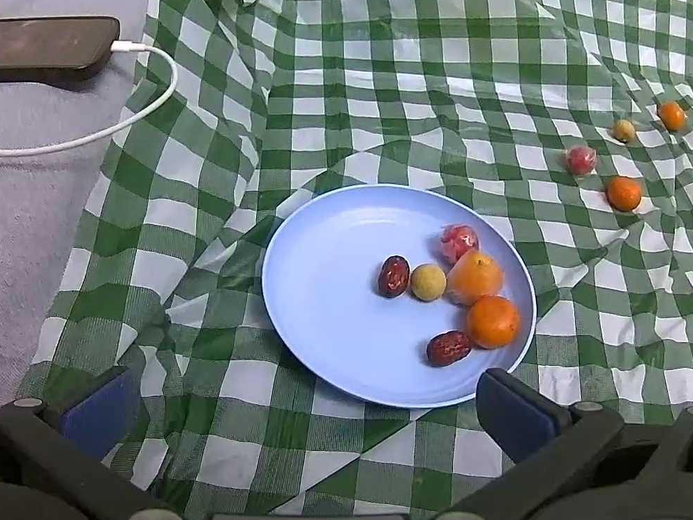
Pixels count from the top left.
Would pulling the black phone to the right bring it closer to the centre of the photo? yes
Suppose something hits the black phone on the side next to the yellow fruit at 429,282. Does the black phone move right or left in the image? left
